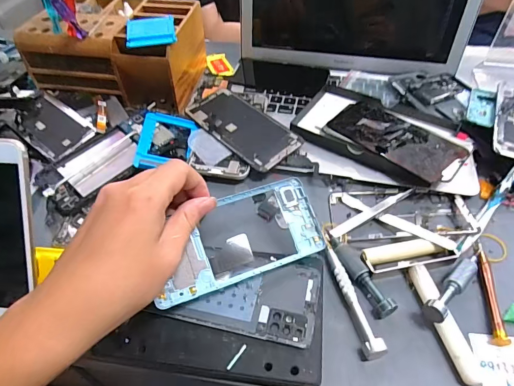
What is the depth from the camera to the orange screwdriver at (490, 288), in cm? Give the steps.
Edges: (476, 246), (503, 346)
True size across the line of sight: about 9.2 cm
Size in pixels = sqrt((503 - 476)^2 + (346 - 246)^2) = 104 px
Focal length: about 360 px
Distance = focal length * true size / size in pixels = 360 * 9.2 / 104 = 31.8 cm
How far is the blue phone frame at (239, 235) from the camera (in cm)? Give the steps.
Edges: (154, 299), (322, 236)
True size across the line of sight: about 15.9 cm
Size in pixels = sqrt((322 - 154)^2 + (299 - 236)^2) = 179 px
Distance = focal length * true size / size in pixels = 360 * 15.9 / 179 = 32.0 cm
